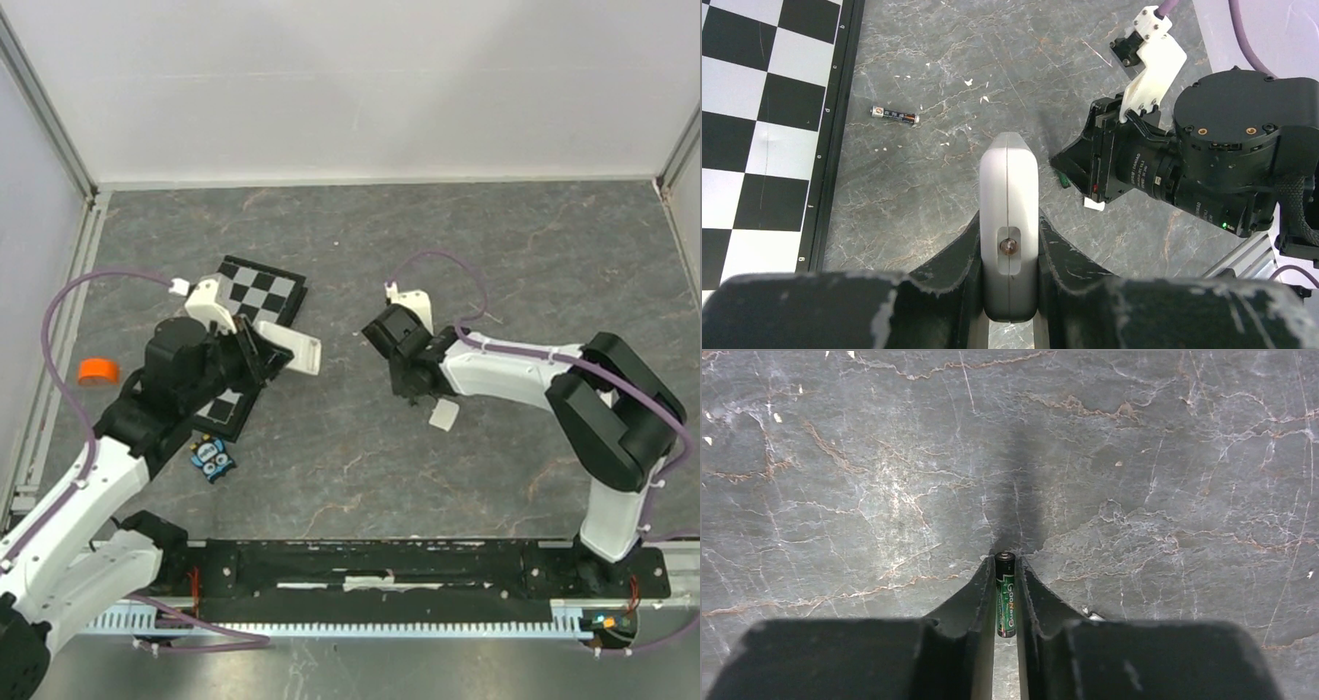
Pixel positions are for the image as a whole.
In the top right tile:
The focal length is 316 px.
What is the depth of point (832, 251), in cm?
24.9
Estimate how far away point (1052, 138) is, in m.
0.393
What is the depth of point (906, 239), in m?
0.281
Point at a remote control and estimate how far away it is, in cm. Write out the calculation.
Pixel: (1009, 196)
Edge pixels: (979, 227), (1038, 226)
Size in pixels = √((1038 - 979)² + (227 - 226)²) = 59 px
True size ≈ 1.7 cm
Depth = focal length · true size / size in pixels = 316 · 1.7 / 59 = 9.1 cm
